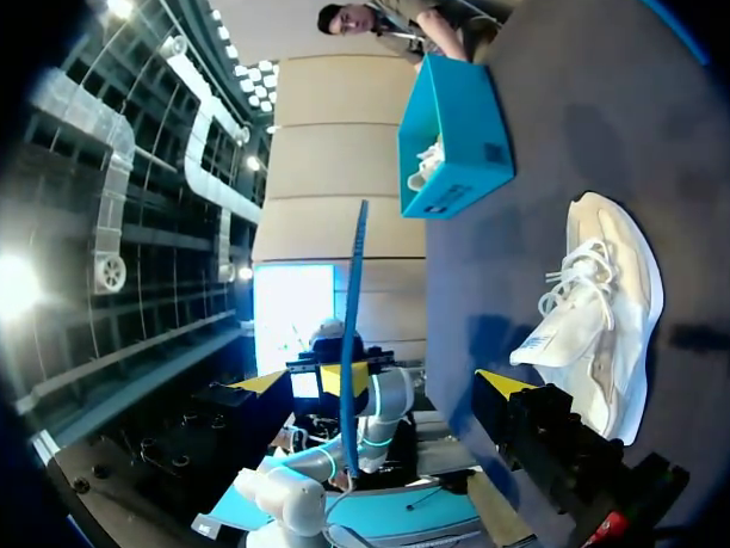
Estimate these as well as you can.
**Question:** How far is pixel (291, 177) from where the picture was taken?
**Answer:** 219 cm from the camera.

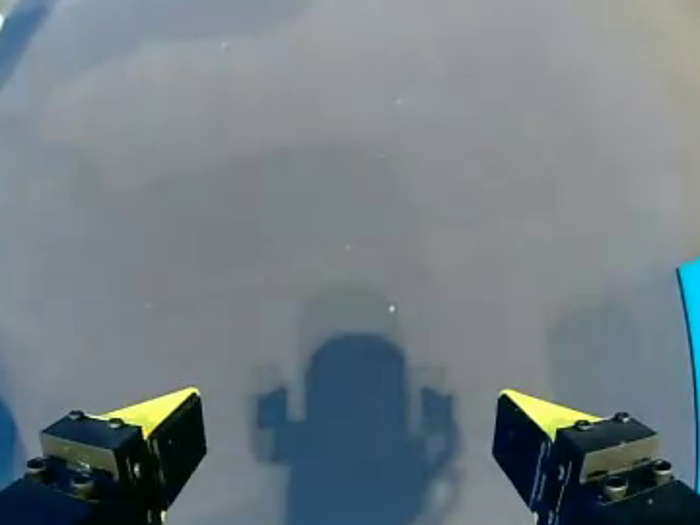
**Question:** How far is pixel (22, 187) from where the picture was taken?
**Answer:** 28 cm from the camera.

